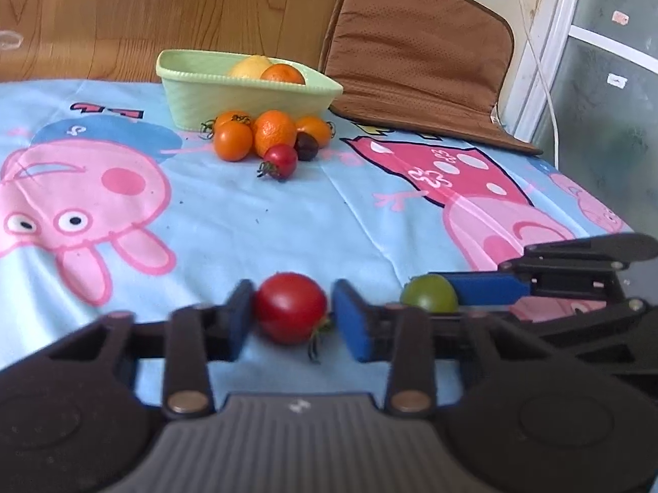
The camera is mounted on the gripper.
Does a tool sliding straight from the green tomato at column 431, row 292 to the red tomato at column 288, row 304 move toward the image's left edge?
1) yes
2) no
1)

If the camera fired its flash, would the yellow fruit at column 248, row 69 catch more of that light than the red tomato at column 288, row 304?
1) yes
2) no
2)

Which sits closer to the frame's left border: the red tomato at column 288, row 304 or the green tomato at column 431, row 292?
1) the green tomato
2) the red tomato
2)

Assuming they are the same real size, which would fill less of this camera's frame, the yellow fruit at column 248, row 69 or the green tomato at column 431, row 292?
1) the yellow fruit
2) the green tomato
1)

